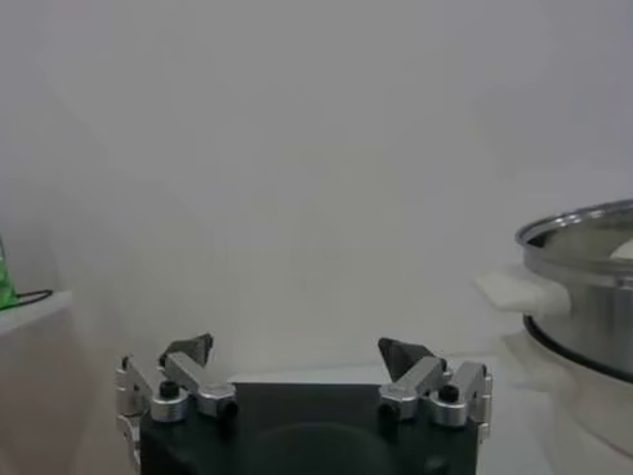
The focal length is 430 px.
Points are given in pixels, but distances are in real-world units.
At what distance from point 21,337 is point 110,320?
0.235m

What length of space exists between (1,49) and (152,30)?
311 millimetres

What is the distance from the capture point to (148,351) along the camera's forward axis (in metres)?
0.769

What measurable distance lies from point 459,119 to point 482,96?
0.041 meters

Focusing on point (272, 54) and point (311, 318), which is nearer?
point (272, 54)

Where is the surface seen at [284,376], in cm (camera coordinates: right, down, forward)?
(-5.4, 22.6, 68.9)

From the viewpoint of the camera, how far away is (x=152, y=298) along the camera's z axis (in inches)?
29.39

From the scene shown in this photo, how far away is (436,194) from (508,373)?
33.8 centimetres

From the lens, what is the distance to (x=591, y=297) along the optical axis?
0.905ft

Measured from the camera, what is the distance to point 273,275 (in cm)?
69.5

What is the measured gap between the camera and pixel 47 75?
0.710 metres

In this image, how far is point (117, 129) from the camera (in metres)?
0.703

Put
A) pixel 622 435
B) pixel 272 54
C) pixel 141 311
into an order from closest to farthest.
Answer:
pixel 622 435 < pixel 272 54 < pixel 141 311

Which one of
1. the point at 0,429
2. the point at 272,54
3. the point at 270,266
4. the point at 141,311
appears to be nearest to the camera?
the point at 272,54

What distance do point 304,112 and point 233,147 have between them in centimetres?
12.6

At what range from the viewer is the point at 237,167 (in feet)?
2.213

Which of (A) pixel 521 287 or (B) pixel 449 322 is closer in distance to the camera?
(A) pixel 521 287

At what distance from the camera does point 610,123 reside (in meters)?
0.571

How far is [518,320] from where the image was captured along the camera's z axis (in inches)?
25.02

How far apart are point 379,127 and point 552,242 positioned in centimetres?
30.0

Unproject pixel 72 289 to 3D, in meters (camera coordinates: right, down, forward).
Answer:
(-0.470, 0.101, 0.777)

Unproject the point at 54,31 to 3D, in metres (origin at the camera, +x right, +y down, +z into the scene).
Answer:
(-0.453, -0.356, 0.694)

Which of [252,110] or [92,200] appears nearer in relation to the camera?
[252,110]
